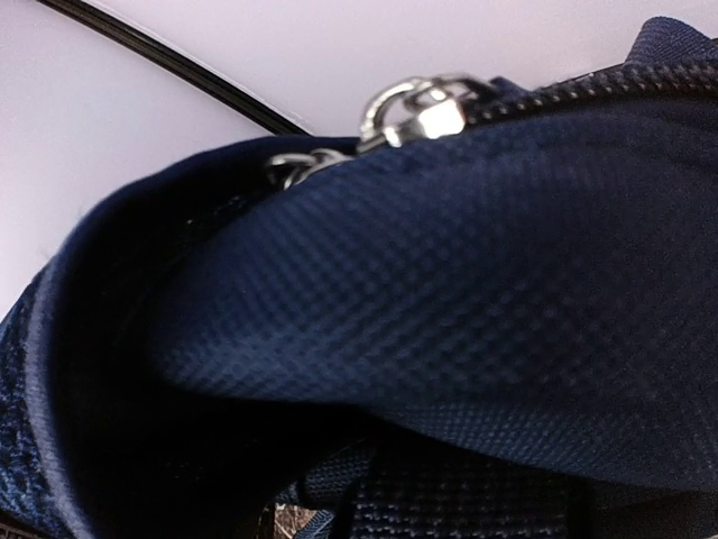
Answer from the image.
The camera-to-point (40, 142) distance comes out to 19 in.
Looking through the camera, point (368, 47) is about 20 in away.
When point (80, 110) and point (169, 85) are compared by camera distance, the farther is point (169, 85).
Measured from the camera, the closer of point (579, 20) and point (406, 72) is point (579, 20).
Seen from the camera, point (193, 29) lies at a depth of 21 in.
